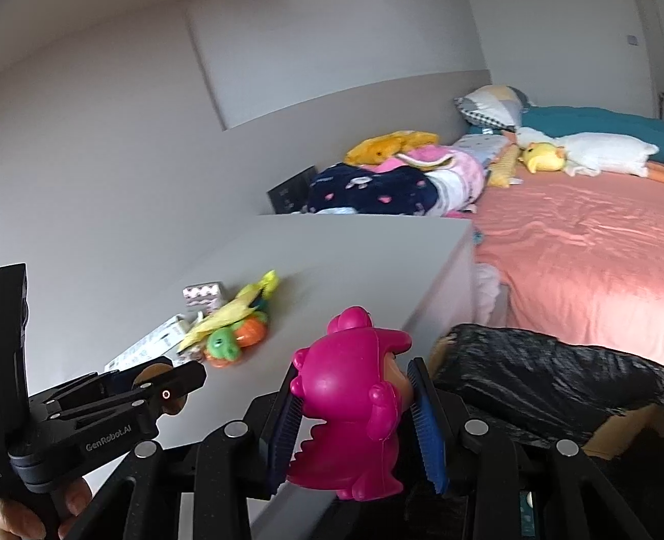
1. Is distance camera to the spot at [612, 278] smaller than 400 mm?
no
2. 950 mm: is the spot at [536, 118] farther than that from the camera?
yes
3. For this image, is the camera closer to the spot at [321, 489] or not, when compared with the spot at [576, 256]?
yes
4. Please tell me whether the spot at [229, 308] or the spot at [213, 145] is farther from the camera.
spot at [213, 145]
